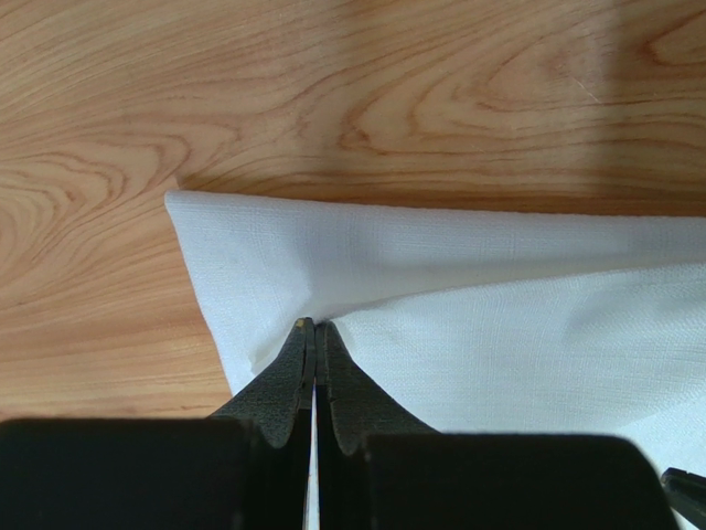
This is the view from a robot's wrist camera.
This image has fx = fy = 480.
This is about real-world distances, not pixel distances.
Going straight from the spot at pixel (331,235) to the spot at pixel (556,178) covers 0.067 metres.
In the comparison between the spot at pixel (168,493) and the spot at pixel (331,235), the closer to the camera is the spot at pixel (168,493).
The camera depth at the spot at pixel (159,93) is 0.137 metres.
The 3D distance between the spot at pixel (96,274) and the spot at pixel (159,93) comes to 0.091 metres.
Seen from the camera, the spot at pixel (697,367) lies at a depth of 0.165 metres.
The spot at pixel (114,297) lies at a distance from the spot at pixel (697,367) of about 0.221 metres.
